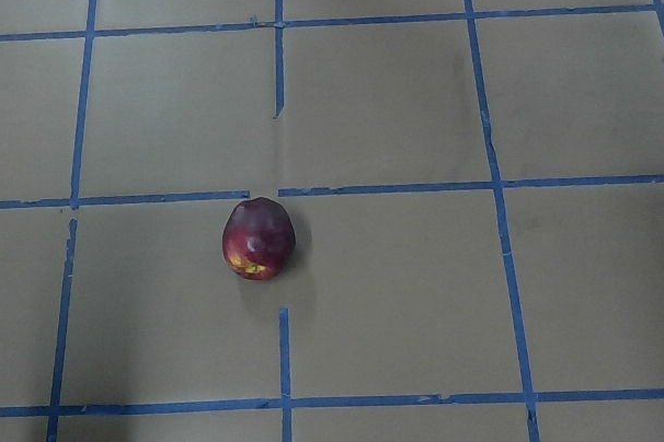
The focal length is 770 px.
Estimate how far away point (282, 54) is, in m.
0.96
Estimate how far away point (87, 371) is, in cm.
80.9
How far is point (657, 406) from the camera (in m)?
0.77
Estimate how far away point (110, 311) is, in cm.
83.6
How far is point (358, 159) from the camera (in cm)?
89.7
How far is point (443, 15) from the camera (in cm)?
97.6
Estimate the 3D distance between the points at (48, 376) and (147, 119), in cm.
32.5
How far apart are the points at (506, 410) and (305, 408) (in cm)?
20.2
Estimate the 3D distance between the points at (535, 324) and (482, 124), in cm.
24.6
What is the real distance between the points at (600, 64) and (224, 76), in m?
0.46
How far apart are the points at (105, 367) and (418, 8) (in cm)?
58.5
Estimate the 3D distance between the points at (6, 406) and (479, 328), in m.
0.50
